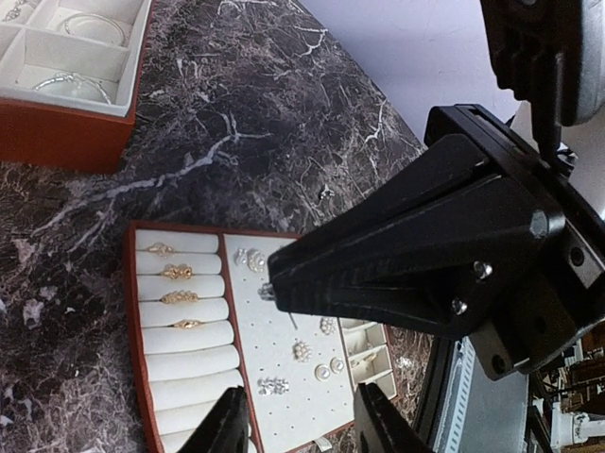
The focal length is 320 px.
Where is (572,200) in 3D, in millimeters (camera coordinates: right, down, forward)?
(89, -9, 77)

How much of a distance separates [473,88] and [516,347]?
612 mm

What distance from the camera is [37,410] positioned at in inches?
4.46

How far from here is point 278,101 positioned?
13.37 inches

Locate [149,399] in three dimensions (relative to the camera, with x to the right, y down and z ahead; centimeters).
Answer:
(-7.4, 8.8, 13.9)

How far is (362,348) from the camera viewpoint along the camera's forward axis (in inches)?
10.96

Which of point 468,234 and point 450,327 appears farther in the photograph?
point 450,327

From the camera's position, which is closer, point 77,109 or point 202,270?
point 77,109

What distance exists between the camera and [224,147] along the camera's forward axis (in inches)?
10.46

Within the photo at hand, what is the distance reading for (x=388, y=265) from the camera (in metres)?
0.086

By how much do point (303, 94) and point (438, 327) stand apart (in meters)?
0.342

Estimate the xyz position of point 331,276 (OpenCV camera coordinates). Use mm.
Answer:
(10, 14, 91)

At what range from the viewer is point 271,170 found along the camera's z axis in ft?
0.961

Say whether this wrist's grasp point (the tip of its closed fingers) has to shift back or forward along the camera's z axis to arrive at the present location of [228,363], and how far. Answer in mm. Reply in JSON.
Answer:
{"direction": "forward", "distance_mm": 84}

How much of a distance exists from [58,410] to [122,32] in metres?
0.290

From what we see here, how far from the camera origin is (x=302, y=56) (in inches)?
16.50

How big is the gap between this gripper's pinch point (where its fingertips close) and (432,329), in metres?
0.054

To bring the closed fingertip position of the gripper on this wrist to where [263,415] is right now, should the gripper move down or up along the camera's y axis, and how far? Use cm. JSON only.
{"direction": "down", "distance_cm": 6.0}

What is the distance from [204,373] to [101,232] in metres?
0.105

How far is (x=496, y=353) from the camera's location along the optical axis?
97 millimetres

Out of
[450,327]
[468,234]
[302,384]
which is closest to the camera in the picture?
[468,234]

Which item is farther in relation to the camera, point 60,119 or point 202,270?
point 202,270

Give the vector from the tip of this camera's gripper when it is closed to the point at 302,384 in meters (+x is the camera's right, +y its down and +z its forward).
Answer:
(0.002, 0.051, 0.108)

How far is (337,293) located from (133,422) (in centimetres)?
14.5

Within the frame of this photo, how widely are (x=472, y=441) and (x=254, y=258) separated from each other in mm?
430

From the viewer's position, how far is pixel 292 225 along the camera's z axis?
0.932 ft

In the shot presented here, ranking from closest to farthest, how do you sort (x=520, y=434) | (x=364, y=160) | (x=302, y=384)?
(x=302, y=384), (x=364, y=160), (x=520, y=434)
